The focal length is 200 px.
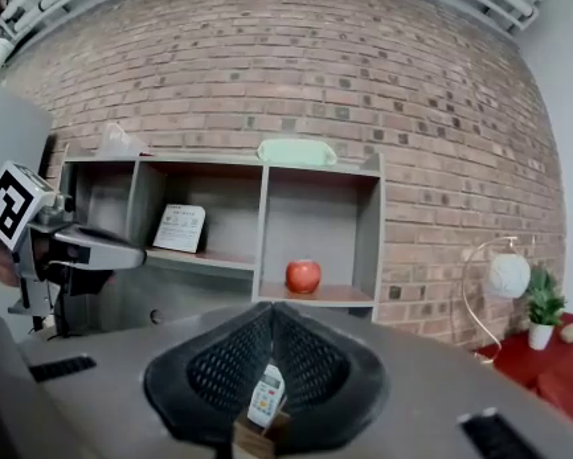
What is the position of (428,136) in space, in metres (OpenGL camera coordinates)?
(0.477, 0.294, -0.546)

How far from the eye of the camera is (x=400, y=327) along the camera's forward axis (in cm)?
55.4

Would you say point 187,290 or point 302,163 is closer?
point 302,163

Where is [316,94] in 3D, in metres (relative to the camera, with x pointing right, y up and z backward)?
(0.101, 0.417, -0.535)

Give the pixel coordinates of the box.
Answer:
[256, 445]

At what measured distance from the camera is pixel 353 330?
0.081 m

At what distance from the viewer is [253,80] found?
1.735 feet

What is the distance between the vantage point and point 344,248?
537mm

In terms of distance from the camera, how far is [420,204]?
550mm

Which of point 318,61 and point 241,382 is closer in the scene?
point 241,382

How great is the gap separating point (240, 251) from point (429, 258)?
567 mm

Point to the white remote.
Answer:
[264, 393]

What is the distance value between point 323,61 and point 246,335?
77.3 cm

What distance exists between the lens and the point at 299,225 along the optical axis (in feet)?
1.744

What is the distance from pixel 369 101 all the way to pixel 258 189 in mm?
459

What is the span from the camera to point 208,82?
525 millimetres

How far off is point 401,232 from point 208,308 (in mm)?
594

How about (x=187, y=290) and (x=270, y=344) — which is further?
(x=187, y=290)

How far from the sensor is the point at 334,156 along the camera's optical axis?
41.6 centimetres
